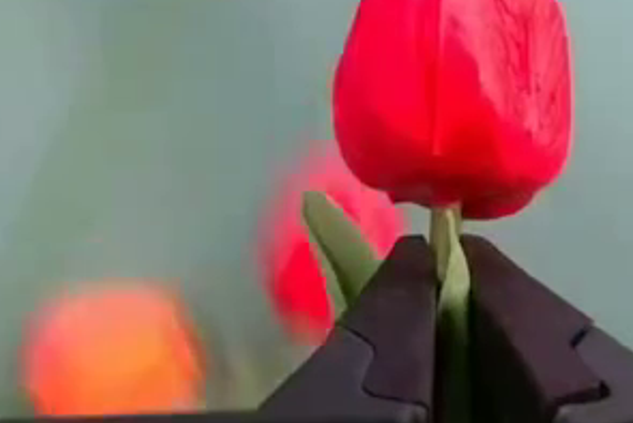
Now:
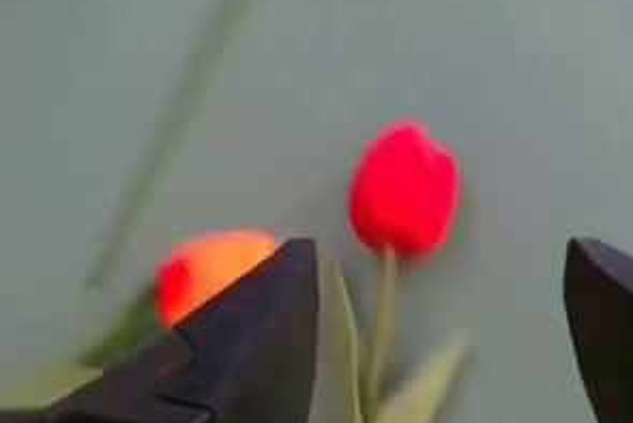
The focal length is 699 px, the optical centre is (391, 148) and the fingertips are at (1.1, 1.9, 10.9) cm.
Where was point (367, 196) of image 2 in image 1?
[283, 263]
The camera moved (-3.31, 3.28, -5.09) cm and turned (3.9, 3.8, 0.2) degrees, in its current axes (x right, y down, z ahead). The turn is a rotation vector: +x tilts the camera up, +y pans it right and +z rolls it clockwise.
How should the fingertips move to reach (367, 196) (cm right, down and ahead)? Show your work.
In image 1: (283, 263)
Lens distortion: small
With the camera's turn undone = (283, 263) rotated by (-3.9, -3.8, -0.2) degrees = (234, 315)
Parallax in x = 234 - 367 = -133 px
Pixels from centre = 234 - 391 = -157 px
Depth = (focal length * move right - pixels from centre * move ahead) / parallax = (699 * (-3.31) - (-157) * (-5.09)) / (-133) = (-2313.69 - 799.13) / (-133) = -3112.82 / (-133) = 23.4 cm
Right of the camera = (x - centre x) * depth / focal length = (367 - 391) * 23.4 / 699 = -0.8 cm
Down from the camera = (y - centre y) * depth / focal length = (196 - 148) * 23.4 / 699 = 1.6 cm
Offset = (right, down, depth) - fingertips = (-0.8, 1.6, 23.4) - (1.1, 1.9, 10.9) = (-1.9, -0.3, 12.5) cm
Between the fingers? no
